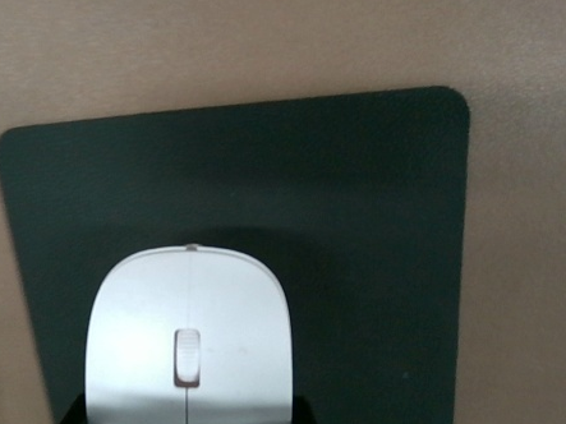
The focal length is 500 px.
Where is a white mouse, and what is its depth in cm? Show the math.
Pixel: (188, 351)
Opposite edges: (86, 397), (291, 397)
Apparent size = 291 - 86 = 205 px
Actual size ≈ 5.4 cm
Distance = focal length · actual size / apparent size = 500 · 5.4 / 205 = 13.2 cm
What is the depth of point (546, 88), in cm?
16.3
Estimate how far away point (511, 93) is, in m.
0.163
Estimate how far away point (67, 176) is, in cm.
17.3
